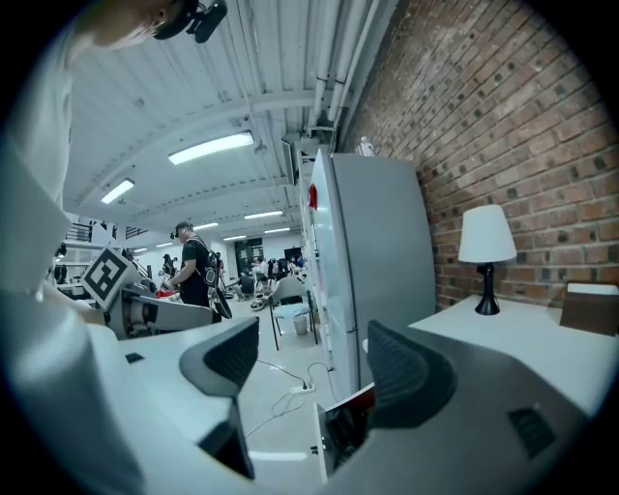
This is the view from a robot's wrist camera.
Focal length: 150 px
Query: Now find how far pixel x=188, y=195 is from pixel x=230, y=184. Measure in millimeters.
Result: 1212 mm
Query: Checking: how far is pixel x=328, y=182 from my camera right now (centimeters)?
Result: 60.3 cm
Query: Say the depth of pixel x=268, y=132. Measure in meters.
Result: 1.840 m
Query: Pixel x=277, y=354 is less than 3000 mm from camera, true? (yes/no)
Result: Yes
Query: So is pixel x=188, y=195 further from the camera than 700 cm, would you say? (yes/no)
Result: No
